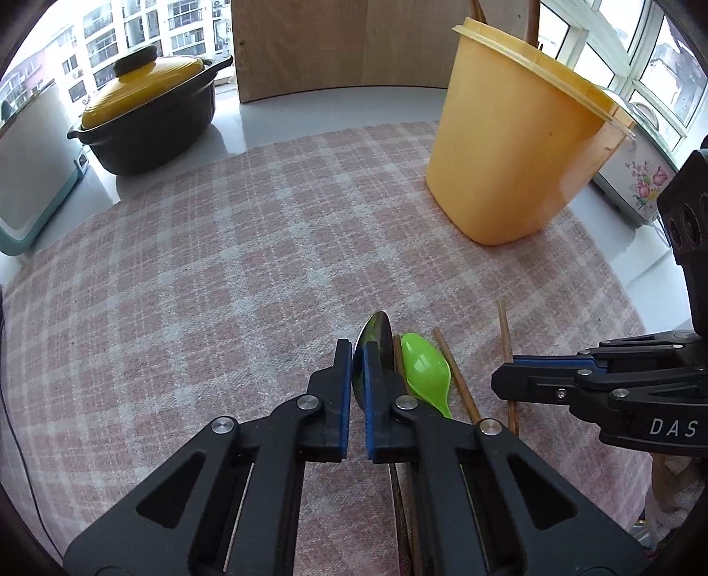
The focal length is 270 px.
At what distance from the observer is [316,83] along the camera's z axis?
298mm

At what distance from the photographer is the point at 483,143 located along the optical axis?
135 millimetres

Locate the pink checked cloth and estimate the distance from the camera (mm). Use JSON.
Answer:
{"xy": [221, 288], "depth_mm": 151}

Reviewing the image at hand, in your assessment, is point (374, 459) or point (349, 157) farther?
point (349, 157)

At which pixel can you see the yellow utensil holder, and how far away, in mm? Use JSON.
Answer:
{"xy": [522, 155], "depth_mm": 117}

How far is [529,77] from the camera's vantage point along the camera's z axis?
0.080 metres

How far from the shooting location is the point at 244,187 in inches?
7.62

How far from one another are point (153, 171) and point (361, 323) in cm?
24.9

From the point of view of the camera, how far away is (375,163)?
0.731ft

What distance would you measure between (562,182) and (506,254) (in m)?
0.077

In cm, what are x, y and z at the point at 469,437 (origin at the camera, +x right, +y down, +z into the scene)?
(3.4, 4.7, 6.5)

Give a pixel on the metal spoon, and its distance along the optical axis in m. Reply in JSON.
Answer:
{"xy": [376, 337], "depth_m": 0.122}

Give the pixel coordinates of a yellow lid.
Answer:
(150,83)

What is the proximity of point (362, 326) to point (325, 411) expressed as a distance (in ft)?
0.244

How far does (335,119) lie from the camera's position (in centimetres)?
26.2

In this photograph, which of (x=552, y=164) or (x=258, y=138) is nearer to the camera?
(x=552, y=164)

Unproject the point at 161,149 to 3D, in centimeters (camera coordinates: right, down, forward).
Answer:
(-18.6, -12.5, 19.1)

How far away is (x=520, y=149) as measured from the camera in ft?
0.379

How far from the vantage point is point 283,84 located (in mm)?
281

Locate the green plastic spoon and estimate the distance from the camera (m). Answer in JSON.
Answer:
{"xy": [427, 368], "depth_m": 0.131}

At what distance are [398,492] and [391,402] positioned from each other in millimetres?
73

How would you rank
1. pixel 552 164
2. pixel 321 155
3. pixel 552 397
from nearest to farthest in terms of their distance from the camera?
pixel 552 397 < pixel 552 164 < pixel 321 155
